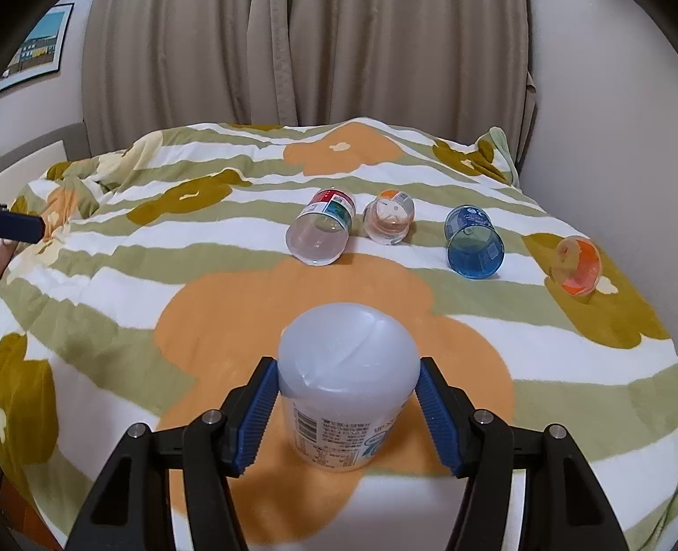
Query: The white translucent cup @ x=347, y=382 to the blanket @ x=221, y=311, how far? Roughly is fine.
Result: approx 16 centimetres
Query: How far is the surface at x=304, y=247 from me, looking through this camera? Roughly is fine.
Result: The camera is 29 centimetres from the surface at x=304, y=247.
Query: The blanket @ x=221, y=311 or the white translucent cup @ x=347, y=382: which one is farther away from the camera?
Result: It would be the blanket.
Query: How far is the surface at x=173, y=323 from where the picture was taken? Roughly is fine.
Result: About 20 centimetres.
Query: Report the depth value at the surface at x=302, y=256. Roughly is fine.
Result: Roughly 28 centimetres from the viewpoint.
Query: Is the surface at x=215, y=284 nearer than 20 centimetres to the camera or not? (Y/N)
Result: N
